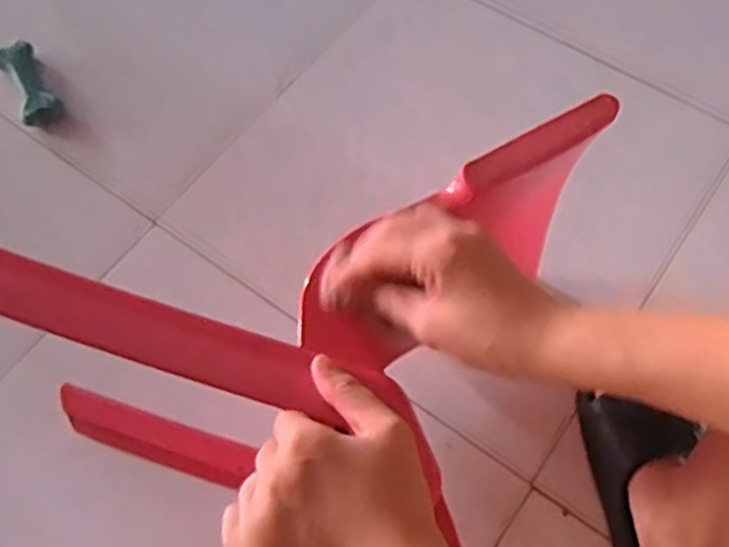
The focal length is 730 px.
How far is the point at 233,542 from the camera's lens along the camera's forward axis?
359 millimetres

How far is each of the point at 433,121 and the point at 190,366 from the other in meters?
0.591

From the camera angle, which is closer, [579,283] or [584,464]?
[584,464]

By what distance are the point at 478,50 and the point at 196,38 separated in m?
0.390

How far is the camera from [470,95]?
0.934m

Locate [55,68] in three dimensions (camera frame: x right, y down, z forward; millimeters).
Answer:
(-416, -276, 1004)

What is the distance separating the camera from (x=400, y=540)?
33.5 cm

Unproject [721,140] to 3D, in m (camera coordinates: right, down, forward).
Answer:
(0.438, -0.163, 0.876)

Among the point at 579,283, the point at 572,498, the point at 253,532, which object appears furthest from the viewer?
the point at 579,283

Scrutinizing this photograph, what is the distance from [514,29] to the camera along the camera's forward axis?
989mm

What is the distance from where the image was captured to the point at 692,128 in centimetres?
88.3

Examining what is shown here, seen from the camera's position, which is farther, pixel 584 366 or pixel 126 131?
pixel 126 131

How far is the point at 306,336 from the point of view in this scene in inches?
17.76

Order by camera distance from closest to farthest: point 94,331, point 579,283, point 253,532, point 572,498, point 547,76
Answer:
point 253,532 → point 94,331 → point 572,498 → point 579,283 → point 547,76

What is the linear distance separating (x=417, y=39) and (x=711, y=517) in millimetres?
679

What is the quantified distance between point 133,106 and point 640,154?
644 mm

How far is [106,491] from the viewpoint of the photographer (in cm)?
73.9

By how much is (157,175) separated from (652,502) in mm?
659

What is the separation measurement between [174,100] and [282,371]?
654 millimetres

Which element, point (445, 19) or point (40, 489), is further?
point (445, 19)

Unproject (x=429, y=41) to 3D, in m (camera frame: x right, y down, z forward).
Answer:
(0.087, -0.309, 0.972)

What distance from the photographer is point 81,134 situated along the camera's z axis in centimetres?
94.4

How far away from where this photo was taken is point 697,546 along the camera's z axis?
1.908 ft
